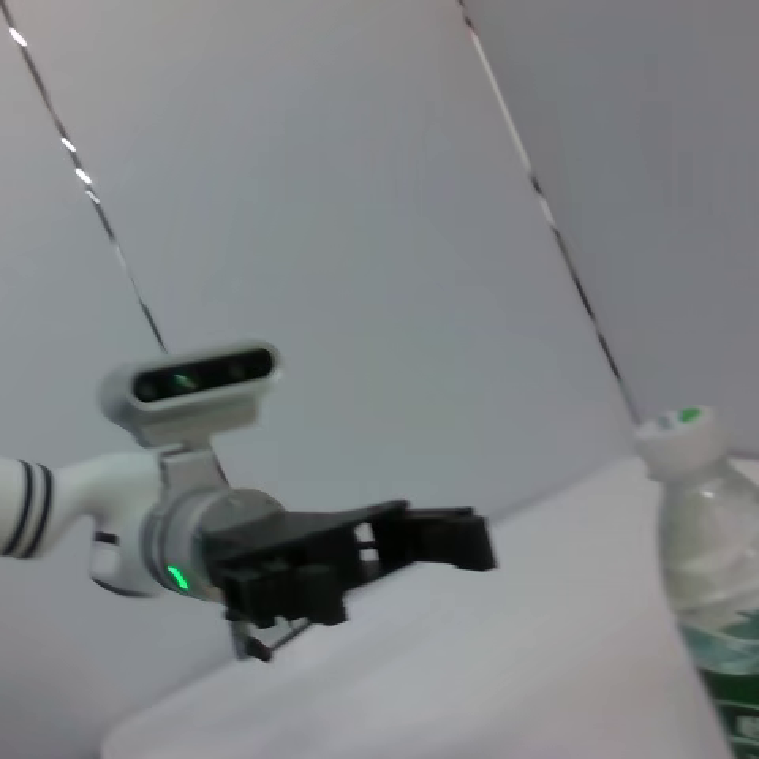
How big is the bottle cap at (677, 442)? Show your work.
Real size: about 3.4 cm
Opposite edges: (643, 458), (718, 425)
Size in pixels = sqrt((718 - 643)^2 + (458 - 425)^2) = 82 px
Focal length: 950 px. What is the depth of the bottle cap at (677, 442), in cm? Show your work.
Depth = focal length * real size / size in pixels = 950 * 3.4 / 82 = 39.4 cm
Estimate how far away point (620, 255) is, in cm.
86.0
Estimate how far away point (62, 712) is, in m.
0.868
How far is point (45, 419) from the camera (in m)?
0.861
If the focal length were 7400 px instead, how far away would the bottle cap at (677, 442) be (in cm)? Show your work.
Depth = focal length * real size / size in pixels = 7400 * 3.4 / 82 = 306.8 cm
